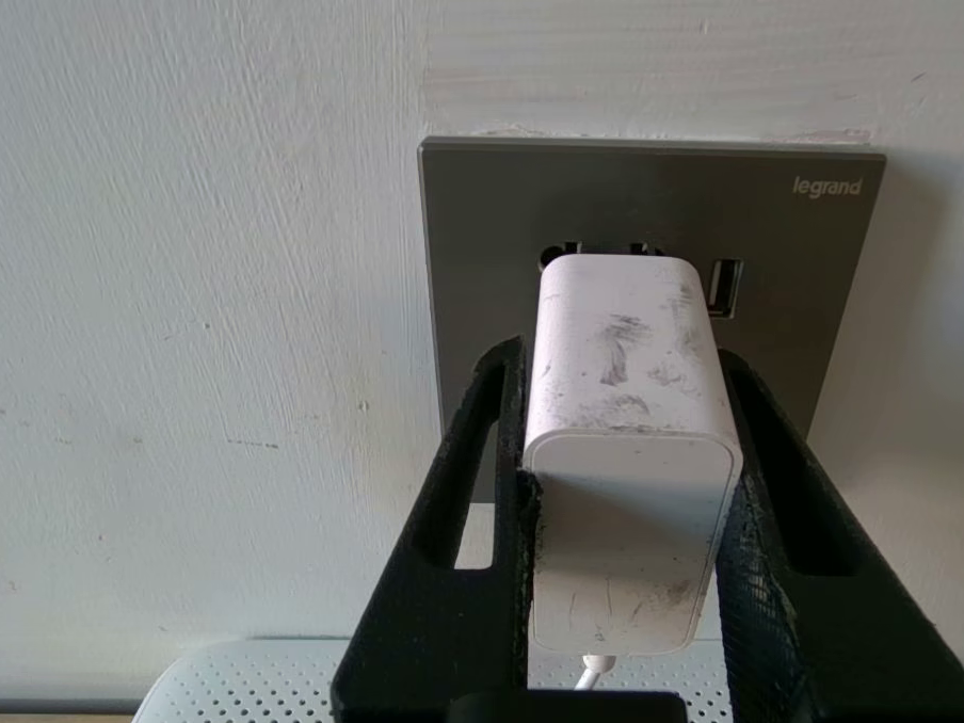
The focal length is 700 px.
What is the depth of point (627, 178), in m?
0.132
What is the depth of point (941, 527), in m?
0.190
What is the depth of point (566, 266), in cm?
12.4
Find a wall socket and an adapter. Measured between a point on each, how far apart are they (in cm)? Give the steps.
Wall socket: at (808, 268), depth ~ 14.1 cm
Adapter: at (629, 428), depth ~ 9.4 cm
Gap in the image plane ~ 5.2 cm
Depth gap = 14.1 - 9.4 = 4.7 cm
Distance = sqrt(gap in the image plane**2 + depth gap**2) = sqrt(5.2**2 + 4.7**2) = 7.0 cm
